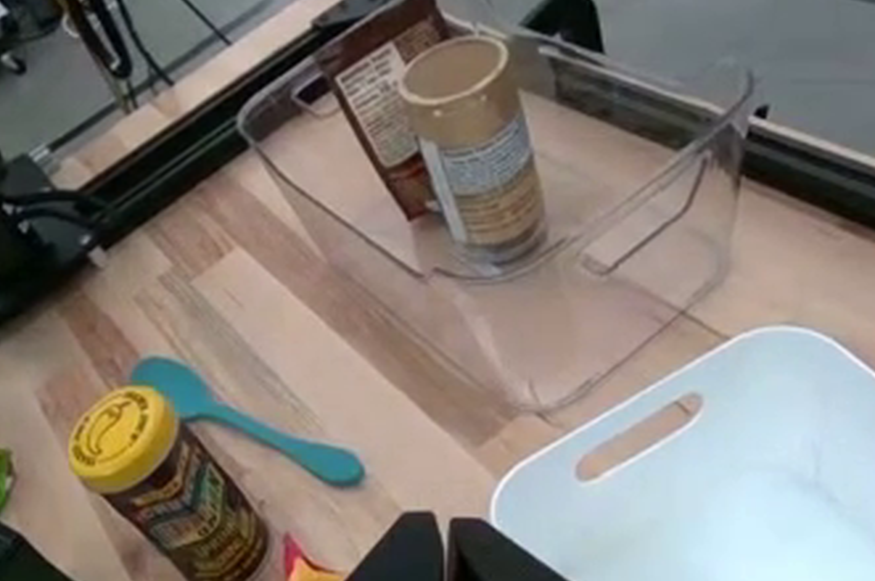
Checking the yellow-lidded jar at column 144, row 463 against the blue spoon, the one with less depth is the yellow-lidded jar.
To fit around the yellow-lidded jar at column 144, row 463, the fingers should spread 0.046m.
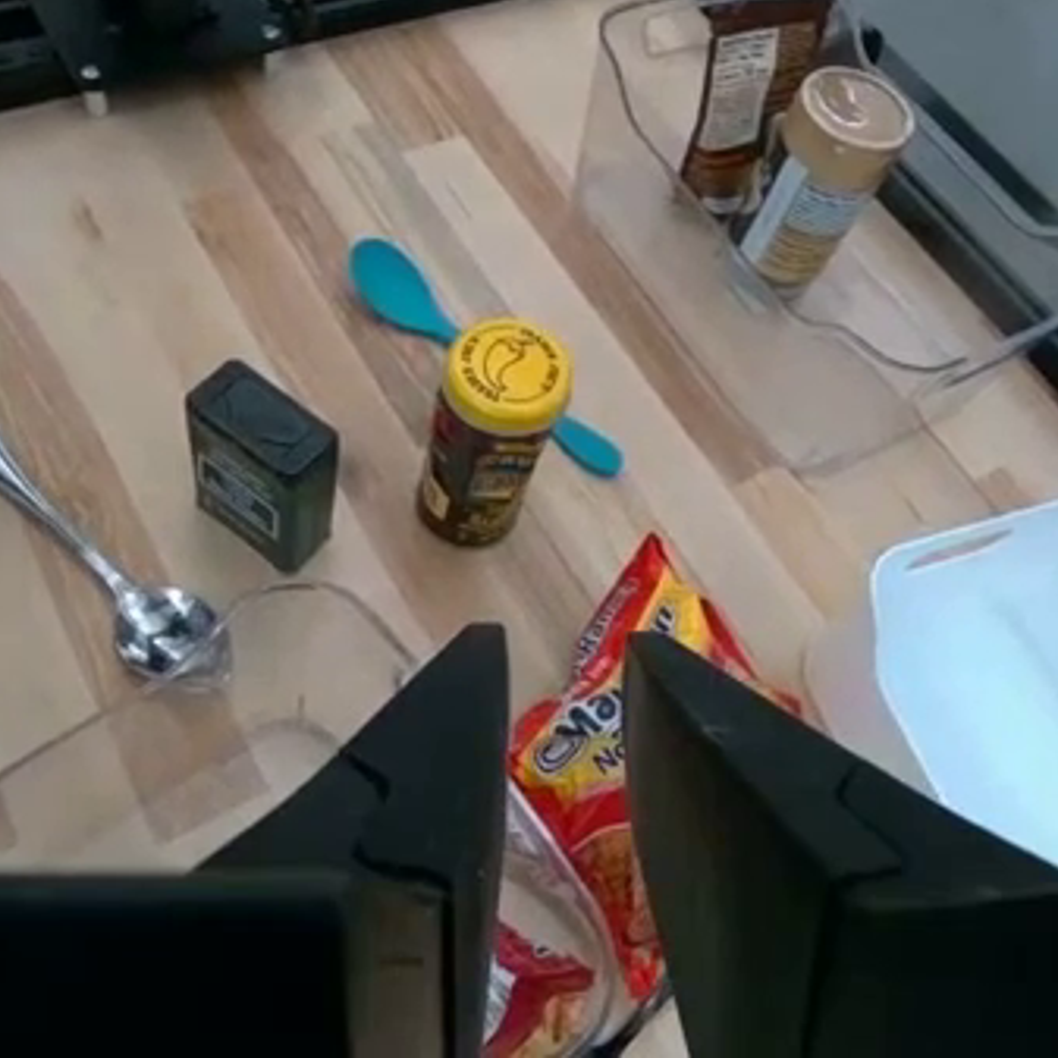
Checking the yellow-lidded jar at column 507, row 387 against the blue spoon, the one with less depth is the yellow-lidded jar.
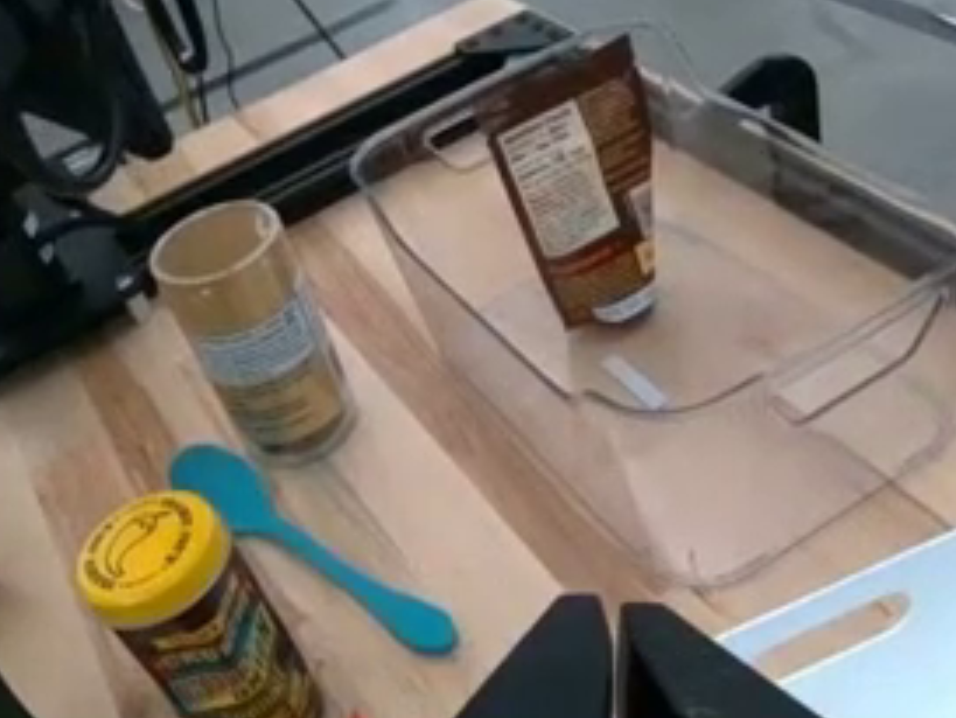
Checking the brown food packet at column 565, row 113 against the yellow-lidded jar at column 169, row 586, the one with less depth is the yellow-lidded jar.
